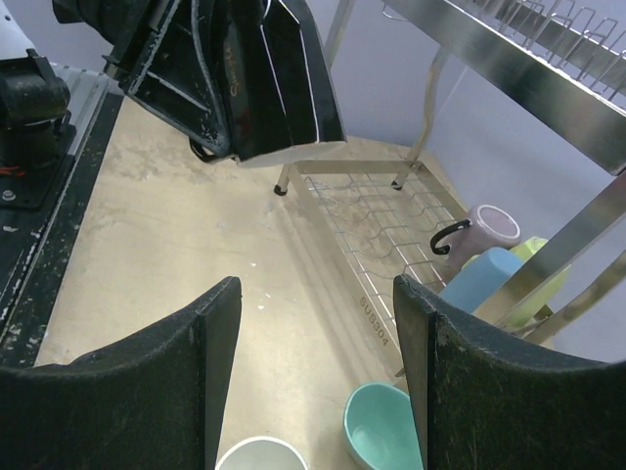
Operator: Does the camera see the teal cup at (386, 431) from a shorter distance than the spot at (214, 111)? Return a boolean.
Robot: False
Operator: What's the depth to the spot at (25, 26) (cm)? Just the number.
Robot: 66.5
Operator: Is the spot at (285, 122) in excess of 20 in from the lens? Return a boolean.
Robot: False
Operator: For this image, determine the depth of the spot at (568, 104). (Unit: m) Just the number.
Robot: 0.251
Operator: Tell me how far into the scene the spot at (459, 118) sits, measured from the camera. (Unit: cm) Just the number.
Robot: 88.4
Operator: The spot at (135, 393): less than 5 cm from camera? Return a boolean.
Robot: False
